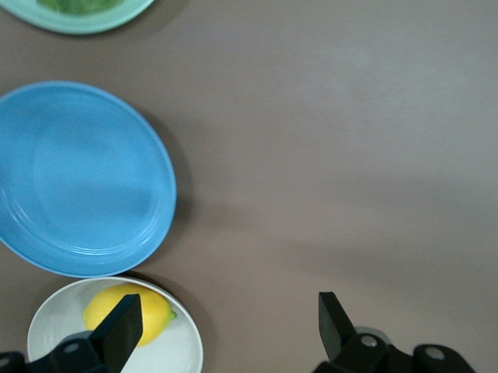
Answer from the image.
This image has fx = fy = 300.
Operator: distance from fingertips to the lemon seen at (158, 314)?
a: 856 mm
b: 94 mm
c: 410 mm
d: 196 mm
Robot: d: 196 mm
